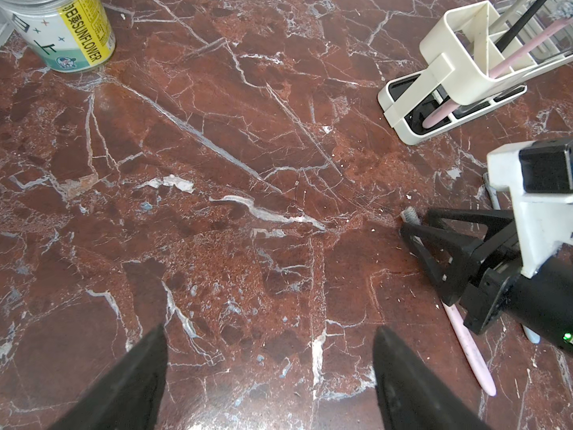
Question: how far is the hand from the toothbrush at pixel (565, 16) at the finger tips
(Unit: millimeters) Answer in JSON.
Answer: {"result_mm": 265}

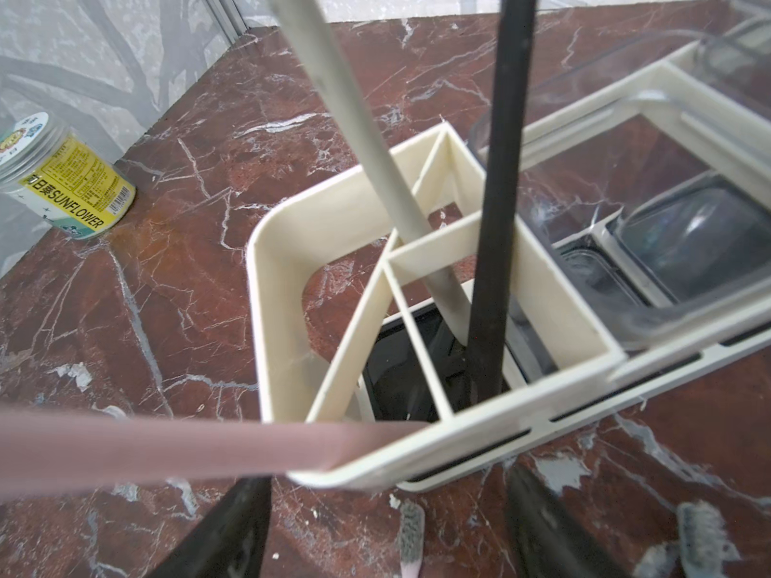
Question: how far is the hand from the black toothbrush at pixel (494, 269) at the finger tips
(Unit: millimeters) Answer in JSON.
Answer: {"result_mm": 63}

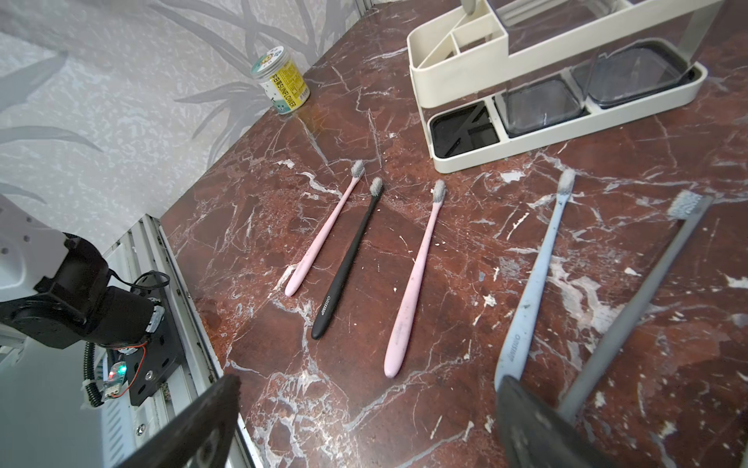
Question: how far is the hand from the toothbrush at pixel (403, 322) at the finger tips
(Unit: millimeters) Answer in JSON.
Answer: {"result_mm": 136}

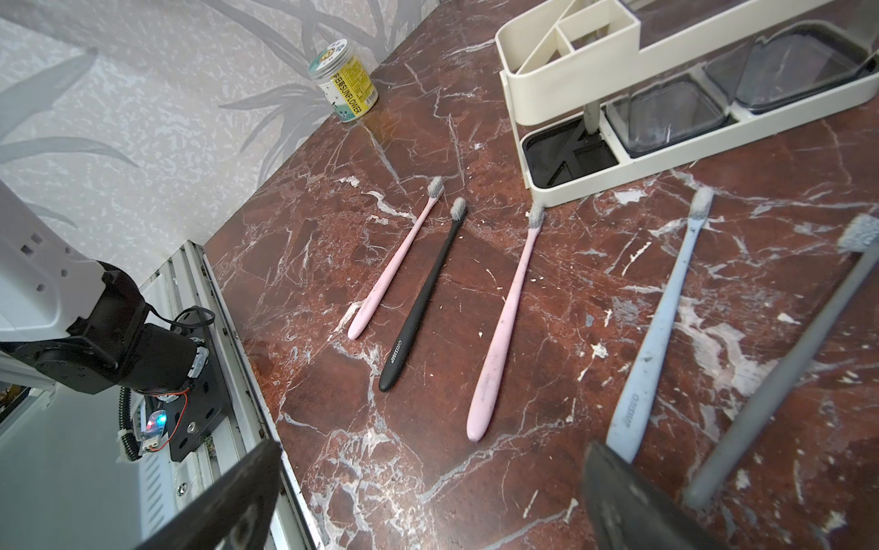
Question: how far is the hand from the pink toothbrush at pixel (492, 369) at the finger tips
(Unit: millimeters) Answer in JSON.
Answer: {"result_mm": 132}

